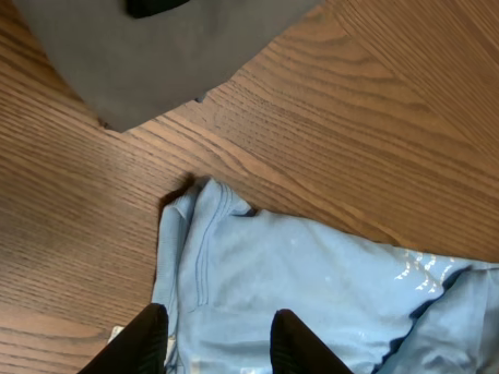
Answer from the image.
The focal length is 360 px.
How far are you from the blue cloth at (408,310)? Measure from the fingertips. 35.8 cm
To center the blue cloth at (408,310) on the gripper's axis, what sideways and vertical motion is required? right 20.1 cm, then down 20.3 cm
